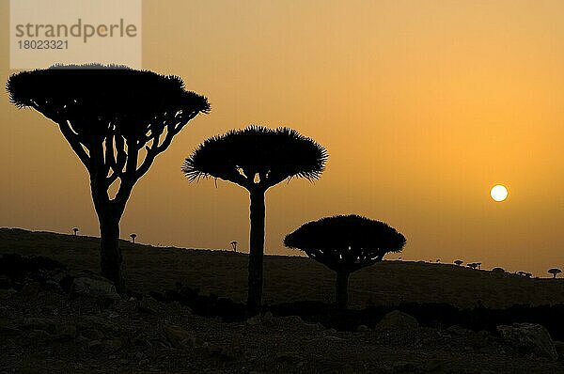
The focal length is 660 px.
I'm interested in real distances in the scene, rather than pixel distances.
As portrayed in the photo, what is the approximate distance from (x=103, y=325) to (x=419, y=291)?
26027 millimetres

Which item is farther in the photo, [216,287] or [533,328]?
[216,287]

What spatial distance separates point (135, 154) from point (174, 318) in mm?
9156

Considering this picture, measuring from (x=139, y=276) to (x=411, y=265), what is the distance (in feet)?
92.4

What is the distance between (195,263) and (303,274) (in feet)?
25.3

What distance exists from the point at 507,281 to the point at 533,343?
35363mm

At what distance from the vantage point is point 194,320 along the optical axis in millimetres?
13055

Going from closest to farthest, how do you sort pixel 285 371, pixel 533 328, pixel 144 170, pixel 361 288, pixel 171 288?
pixel 285 371, pixel 533 328, pixel 144 170, pixel 171 288, pixel 361 288

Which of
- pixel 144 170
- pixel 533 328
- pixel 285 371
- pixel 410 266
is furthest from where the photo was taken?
pixel 410 266

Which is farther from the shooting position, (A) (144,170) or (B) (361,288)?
(B) (361,288)

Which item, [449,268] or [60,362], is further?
[449,268]

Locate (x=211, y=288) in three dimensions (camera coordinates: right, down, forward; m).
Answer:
(-3.23, 4.61, 30.17)

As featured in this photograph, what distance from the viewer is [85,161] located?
2098 centimetres

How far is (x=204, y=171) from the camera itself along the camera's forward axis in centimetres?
2158

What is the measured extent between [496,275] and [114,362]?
140 ft

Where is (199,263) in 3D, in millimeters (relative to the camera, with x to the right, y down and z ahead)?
(-5245, 4885, 42219)

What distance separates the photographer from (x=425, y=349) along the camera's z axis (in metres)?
9.98

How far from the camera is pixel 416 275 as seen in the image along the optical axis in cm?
4203

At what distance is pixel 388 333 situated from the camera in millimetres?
11336

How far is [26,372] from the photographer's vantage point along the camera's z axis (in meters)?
8.06

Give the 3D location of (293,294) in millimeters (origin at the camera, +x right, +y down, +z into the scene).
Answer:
(537, 4923, 30281)

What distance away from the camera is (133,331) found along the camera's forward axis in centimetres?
1039

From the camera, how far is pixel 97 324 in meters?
10.8
